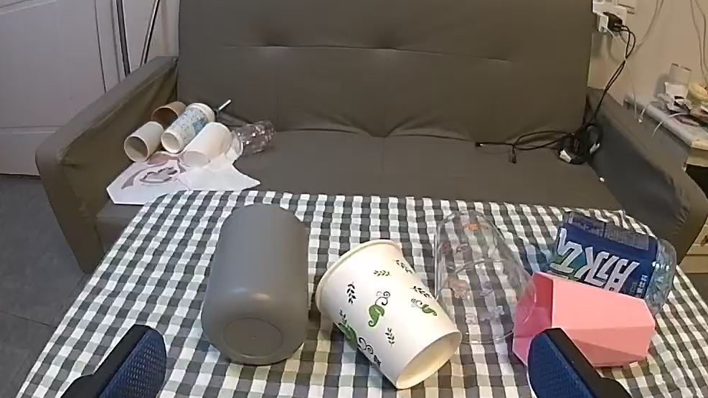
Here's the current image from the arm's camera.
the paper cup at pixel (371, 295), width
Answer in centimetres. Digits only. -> 5.8
